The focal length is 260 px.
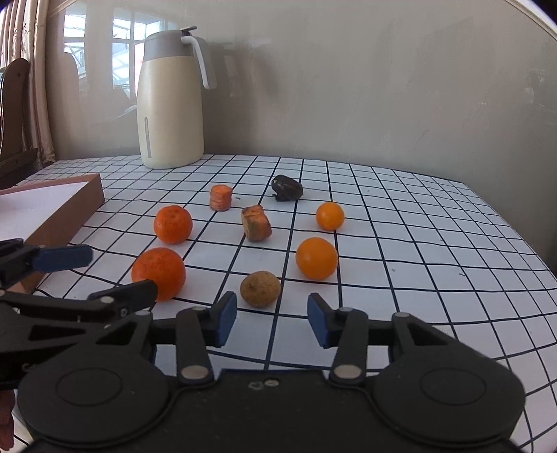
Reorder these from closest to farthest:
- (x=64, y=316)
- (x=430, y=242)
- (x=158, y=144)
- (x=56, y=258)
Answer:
(x=64, y=316) → (x=56, y=258) → (x=430, y=242) → (x=158, y=144)

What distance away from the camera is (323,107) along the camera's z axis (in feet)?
1.608

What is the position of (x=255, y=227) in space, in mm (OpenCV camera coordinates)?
(-18, -9, 245)

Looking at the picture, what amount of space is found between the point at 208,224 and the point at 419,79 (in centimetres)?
51.6

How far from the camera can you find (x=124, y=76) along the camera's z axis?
491 mm

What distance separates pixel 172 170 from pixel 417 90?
532 millimetres

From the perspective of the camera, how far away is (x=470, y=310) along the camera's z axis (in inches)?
6.94

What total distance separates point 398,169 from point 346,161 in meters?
0.123

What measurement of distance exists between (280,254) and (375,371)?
0.463 feet

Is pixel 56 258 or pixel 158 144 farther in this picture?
pixel 158 144

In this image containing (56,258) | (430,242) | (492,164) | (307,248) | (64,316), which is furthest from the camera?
(492,164)

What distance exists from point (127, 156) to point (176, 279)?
1.711 ft

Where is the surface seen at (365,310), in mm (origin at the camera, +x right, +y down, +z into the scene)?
(70, 56, 186)

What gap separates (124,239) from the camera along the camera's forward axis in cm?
25.8

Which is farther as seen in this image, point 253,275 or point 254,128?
point 254,128

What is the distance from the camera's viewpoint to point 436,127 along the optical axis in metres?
0.461

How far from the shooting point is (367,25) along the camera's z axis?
377mm

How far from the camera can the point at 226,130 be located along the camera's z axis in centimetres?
54.5

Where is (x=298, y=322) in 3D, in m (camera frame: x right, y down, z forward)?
(0.017, 0.061, 0.178)

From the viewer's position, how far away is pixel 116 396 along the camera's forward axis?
42 millimetres

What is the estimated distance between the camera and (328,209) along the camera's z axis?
0.896ft

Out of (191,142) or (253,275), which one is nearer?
(253,275)

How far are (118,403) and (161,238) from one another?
221 millimetres
